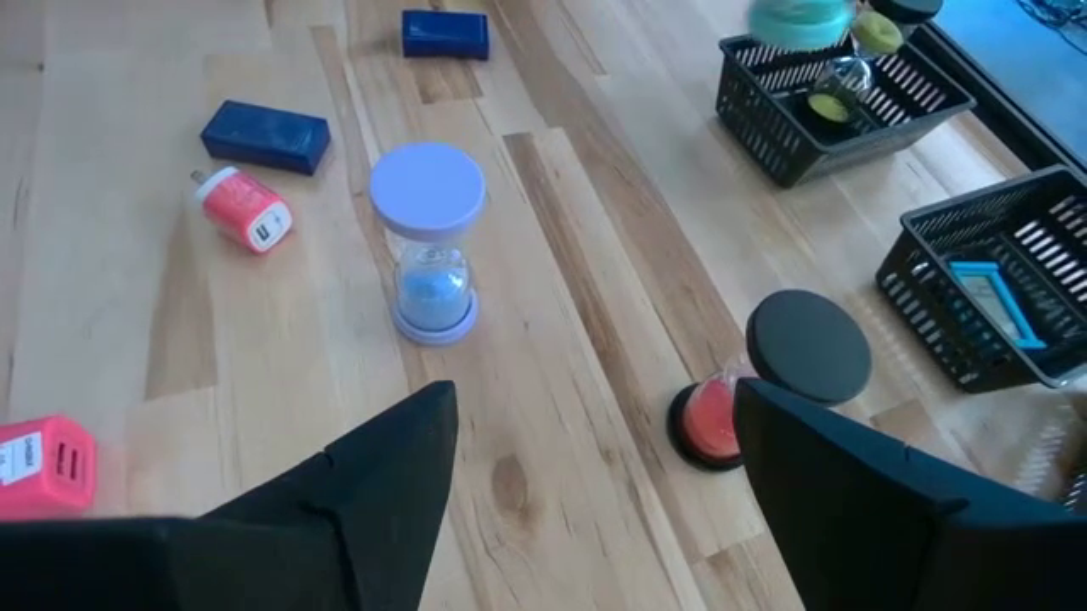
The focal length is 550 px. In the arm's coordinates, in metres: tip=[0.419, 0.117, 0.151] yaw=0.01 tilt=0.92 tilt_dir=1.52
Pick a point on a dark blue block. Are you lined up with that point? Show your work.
Dark blue block: pixel (255, 134)
Where the gripper would land, going straight down: (552, 537)
Offset right in the image ≈ -0.178 m
Offset up in the image ≈ 0.212 m
Image right, in the arm's axes = (cos(yaw), sin(yaw)) = (cos(0.01), sin(0.01)) = (1.000, 0.010)
Image up, in the arm's axes = (-sin(yaw), cos(yaw)) = (-0.010, 1.000)
Move = offset right × image right + offset up × image up = -0.178 × (1.000, 0.010) + 0.212 × (-0.010, 1.000) = (-0.180, 0.210) m
Target = tip + move = (0.419, 0.117) + (-0.180, 0.210) = (0.239, 0.327) m
Length of the move = √((-0.180)² + 0.210²) = 0.277 m
Lined up (within 0.02 m)? 0.277 ≥ 0.02, so no
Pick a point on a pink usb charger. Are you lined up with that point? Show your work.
Pink usb charger: pixel (46, 447)
Where the gripper would land, going straight down: (552, 537)
Offset right in the image ≈ -0.199 m
Offset up in the image ≈ 0.022 m
Image right, in the arm's axes = (cos(yaw), sin(yaw)) = (cos(0.01), sin(0.01)) = (1.000, 0.010)
Image up, in the arm's axes = (-sin(yaw), cos(yaw)) = (-0.010, 1.000)
Move = offset right × image right + offset up × image up = -0.199 × (1.000, 0.010) + 0.022 × (-0.010, 1.000) = (-0.199, 0.020) m
Target = tip + move = (0.419, 0.117) + (-0.199, 0.020) = (0.220, 0.137) m
Length of the move = √((-0.199)² + 0.020²) = 0.200 m
Lined up (within 0.02 m)? 0.200 ≥ 0.02, so no
